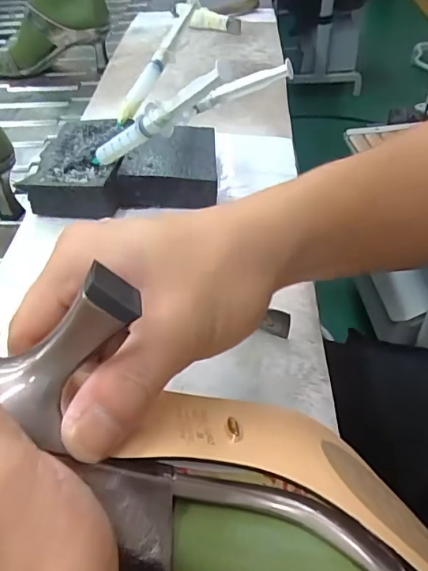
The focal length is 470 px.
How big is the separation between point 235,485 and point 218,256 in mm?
90

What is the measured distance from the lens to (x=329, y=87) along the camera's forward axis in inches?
87.81

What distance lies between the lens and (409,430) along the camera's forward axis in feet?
1.281

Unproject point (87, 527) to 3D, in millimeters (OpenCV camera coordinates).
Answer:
(-36, 69, 132)

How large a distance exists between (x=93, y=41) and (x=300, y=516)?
81.8 centimetres

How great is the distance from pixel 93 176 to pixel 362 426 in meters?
0.315

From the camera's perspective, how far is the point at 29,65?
80.2cm

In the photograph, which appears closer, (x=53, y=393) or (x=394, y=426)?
(x=53, y=393)

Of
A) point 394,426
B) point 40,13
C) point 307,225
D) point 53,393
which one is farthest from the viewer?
point 40,13

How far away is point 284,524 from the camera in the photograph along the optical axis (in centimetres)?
17.8

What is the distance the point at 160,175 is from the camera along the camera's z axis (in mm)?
407

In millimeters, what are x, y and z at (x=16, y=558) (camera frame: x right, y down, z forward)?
(-51, 70, 118)

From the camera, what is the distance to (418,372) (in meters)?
0.426

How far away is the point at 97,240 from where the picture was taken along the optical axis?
7.51 inches

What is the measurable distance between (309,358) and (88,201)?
231 millimetres

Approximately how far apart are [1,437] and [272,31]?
2.564 ft

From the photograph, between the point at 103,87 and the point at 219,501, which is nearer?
the point at 219,501

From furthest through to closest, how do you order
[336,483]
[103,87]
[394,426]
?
[103,87], [394,426], [336,483]

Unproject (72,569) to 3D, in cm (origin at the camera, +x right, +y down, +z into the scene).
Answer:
(-3.8, 7.7, 12.5)

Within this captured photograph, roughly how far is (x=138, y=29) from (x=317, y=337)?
70.6cm

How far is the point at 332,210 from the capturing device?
0.735ft

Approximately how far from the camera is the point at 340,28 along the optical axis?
2.226 meters

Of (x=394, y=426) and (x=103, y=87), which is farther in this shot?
(x=103, y=87)
